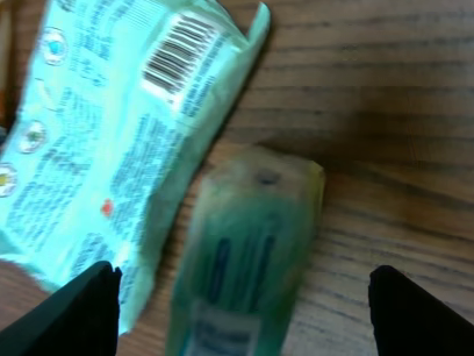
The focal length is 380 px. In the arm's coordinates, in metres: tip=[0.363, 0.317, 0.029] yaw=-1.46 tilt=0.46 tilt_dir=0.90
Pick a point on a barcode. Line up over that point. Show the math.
Barcode: at (181, 49)
Where the gripper would land: (254, 283)
Offset right in the picture ≈ -0.029 m
Offset up in the picture ≈ 0.061 m
Picture right, in the arm's axes = (cos(yaw), sin(yaw)) = (cos(-1.46), sin(-1.46)) = (0.111, -0.994)
Picture up, in the arm's axes = (-sin(yaw), cos(yaw)) = (0.994, 0.111)
Move = offset right × picture right + offset up × picture up = -0.029 × (0.111, -0.994) + 0.061 × (0.994, 0.111) = (0.057, 0.036) m
Target = tip + move = (0.363, 0.317) + (0.057, 0.036) = (0.420, 0.353) m
Distance to move = √(0.057² + 0.036²) = 0.067 m
Lined up to begin with (within 0.02 m)? 0.067 ≥ 0.02, so no
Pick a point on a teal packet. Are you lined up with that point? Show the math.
Teal packet: at (145, 54)
Where the gripper would land: (254, 283)
Offset right in the picture ≈ -0.040 m
Offset up in the picture ≈ 0.059 m
Picture right, in the arm's axes = (cos(yaw), sin(yaw)) = (cos(-1.46), sin(-1.46)) = (0.111, -0.994)
Picture up, in the arm's axes = (-sin(yaw), cos(yaw)) = (0.994, 0.111)
Move = offset right × picture right + offset up × picture up = -0.040 × (0.111, -0.994) + 0.059 × (0.994, 0.111) = (0.054, 0.046) m
Target = tip + move = (0.363, 0.317) + (0.054, 0.046) = (0.417, 0.363) m
Distance to move = √(0.054² + 0.046²) = 0.071 m
Lined up (within 0.02 m)? 0.071 ≥ 0.02, so no
